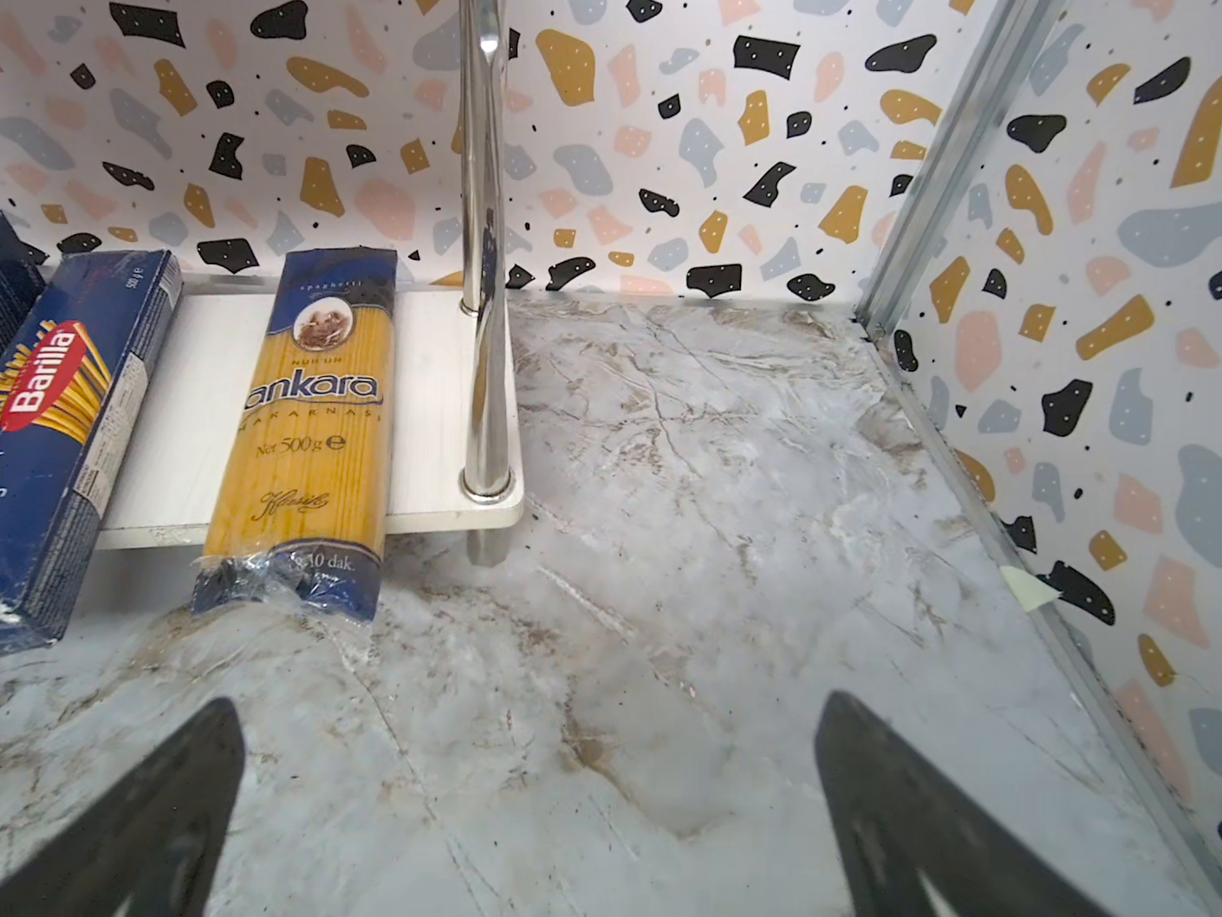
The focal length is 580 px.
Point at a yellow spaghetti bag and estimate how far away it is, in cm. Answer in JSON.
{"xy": [297, 529], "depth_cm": 26.5}
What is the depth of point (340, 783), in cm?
27.4
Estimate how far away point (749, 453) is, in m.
0.435
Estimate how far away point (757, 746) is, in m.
0.295
